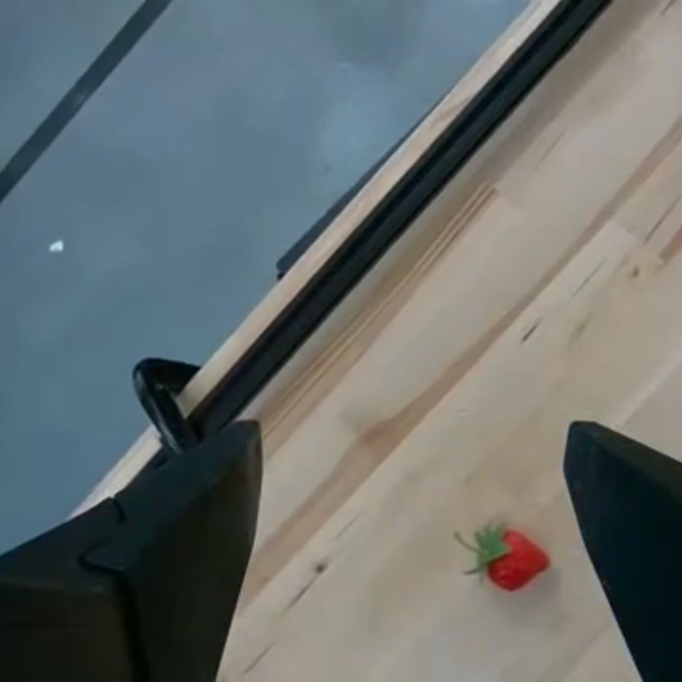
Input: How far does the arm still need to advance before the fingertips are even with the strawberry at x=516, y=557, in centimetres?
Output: About 18.4 centimetres, forward only.
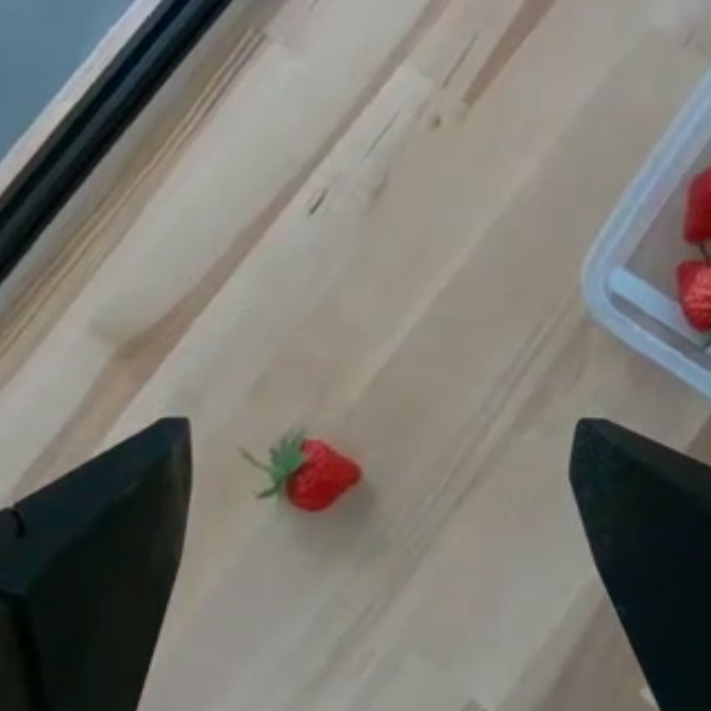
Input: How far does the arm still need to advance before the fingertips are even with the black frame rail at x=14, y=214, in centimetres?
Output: About 26.4 centimetres, forward only.
